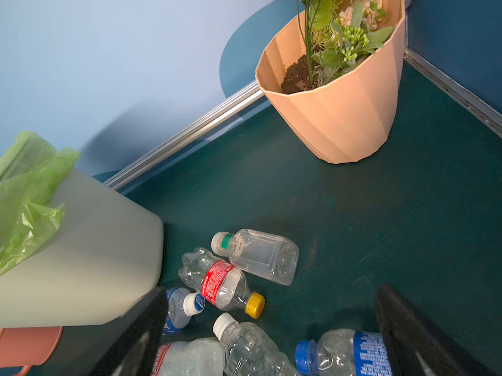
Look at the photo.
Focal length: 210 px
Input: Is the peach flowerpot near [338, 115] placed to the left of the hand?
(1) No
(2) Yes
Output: 1
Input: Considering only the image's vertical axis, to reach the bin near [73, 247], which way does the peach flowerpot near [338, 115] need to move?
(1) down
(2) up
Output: 1
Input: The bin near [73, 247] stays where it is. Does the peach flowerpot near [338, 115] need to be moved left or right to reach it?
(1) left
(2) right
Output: 1
